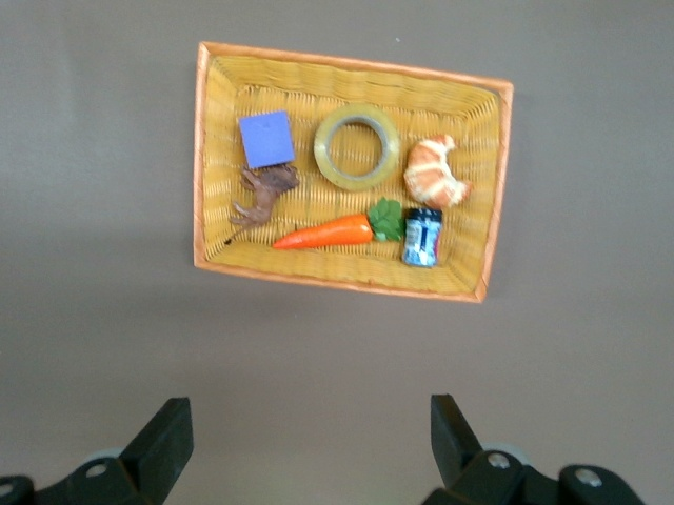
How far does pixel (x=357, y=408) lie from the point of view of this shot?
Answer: ~62.3 cm
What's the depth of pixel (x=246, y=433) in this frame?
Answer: ~62.6 cm
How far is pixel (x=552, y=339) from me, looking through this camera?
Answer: ~61.2 cm
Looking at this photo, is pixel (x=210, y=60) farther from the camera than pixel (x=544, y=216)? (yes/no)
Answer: no
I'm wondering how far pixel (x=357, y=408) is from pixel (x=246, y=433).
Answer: ~17.5 cm
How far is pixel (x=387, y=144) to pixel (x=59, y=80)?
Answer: ~45.7 cm
